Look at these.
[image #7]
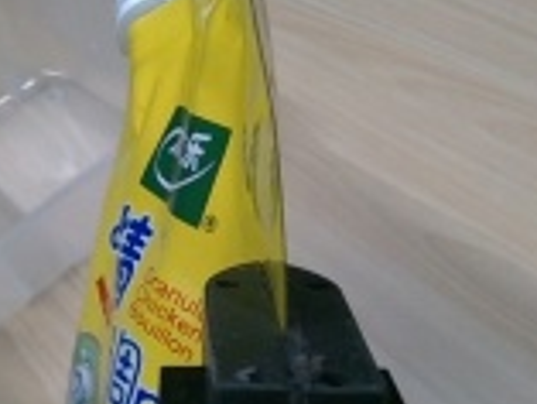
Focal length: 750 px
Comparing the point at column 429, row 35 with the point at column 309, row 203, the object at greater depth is the point at column 429, row 35.
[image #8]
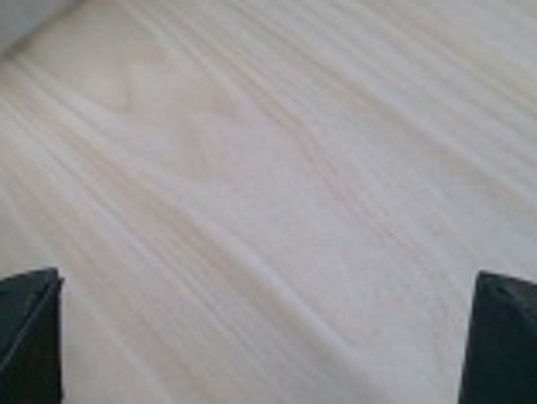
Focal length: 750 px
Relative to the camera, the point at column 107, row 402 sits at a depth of 190 millimetres.
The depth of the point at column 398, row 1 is 252 millimetres.
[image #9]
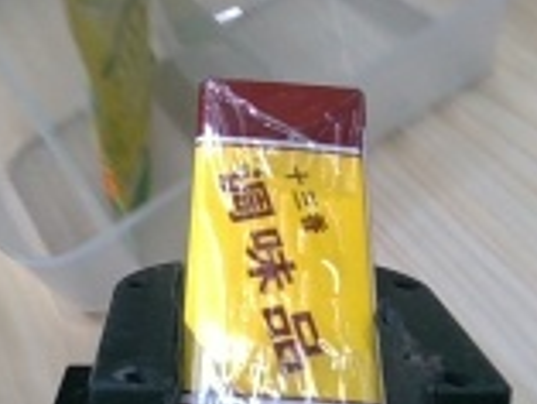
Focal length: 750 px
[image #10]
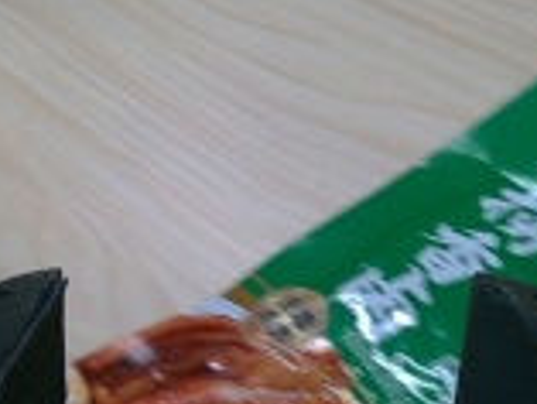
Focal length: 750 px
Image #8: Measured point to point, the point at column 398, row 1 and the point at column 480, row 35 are 30 millimetres apart.
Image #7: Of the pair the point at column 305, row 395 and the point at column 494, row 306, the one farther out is the point at column 494, row 306.
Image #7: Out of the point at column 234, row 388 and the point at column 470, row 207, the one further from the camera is the point at column 470, row 207.
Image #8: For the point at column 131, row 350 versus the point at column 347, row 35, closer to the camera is the point at column 131, row 350.
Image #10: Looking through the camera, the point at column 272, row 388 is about 211 millimetres away.
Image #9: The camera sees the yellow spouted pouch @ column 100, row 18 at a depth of 230 millimetres.
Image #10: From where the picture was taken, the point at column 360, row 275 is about 229 millimetres away.
